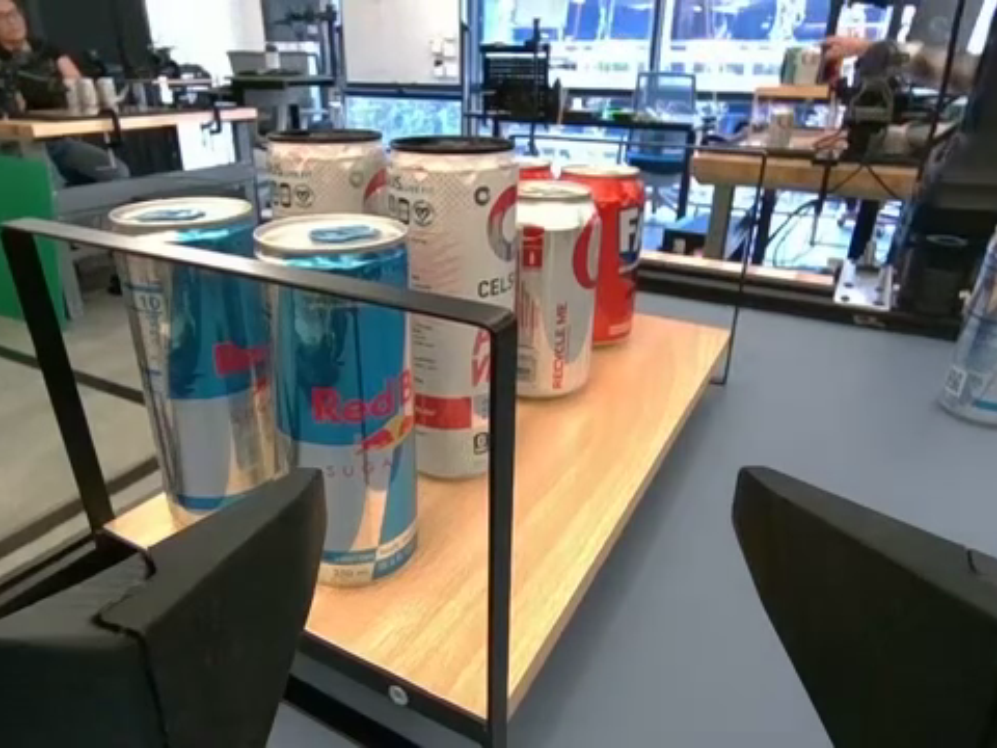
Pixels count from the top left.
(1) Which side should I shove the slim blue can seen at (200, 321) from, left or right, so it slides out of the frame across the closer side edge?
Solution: right
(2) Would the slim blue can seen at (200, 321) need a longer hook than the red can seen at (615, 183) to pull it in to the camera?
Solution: no
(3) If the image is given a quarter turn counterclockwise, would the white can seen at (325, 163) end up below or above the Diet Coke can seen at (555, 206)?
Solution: below
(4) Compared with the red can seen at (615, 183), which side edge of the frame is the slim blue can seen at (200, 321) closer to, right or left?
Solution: left
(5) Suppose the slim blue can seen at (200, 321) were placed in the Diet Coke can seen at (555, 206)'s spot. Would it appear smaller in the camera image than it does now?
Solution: yes
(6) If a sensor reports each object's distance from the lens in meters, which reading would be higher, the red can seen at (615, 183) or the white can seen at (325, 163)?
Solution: the red can
